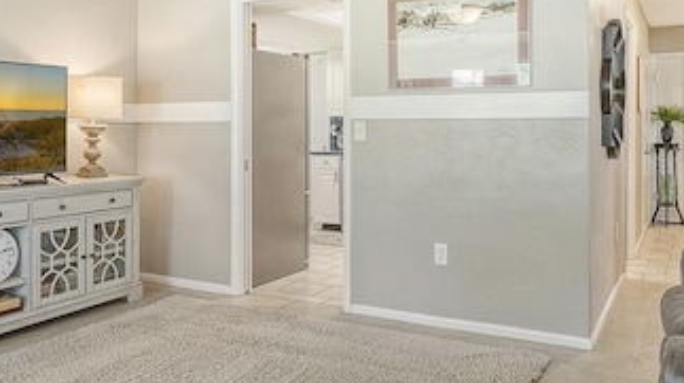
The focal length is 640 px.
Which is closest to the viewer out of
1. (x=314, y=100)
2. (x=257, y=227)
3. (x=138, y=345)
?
(x=138, y=345)

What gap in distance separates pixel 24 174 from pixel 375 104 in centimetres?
210

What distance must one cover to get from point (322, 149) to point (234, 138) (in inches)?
125

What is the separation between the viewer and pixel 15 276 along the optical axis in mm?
3554

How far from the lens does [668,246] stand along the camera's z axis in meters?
6.04

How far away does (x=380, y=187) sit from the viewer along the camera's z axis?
3807 millimetres

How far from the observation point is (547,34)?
3229 millimetres

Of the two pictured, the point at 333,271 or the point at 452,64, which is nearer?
the point at 452,64

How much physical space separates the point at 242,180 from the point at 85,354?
1.53 metres

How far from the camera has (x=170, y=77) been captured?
4540 mm

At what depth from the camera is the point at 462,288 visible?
3597 millimetres

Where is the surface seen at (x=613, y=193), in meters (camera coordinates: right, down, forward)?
(1.76, 0.01, 4.08)

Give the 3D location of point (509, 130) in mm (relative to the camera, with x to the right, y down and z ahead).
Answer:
(903, -336, 3383)

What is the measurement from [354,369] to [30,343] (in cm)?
175

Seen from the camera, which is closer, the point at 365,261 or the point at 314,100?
the point at 365,261

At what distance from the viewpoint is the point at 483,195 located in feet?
11.4

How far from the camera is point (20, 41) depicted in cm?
391

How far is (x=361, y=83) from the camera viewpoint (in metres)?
3.80

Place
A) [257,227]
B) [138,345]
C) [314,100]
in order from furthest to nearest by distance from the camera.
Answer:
[314,100] > [257,227] > [138,345]

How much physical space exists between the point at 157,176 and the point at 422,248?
2.09 m

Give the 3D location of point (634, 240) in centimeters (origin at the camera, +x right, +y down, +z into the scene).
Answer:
(268, 43, 579)

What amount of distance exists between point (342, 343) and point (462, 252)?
2.73ft

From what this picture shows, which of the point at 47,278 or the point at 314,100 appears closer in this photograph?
the point at 47,278
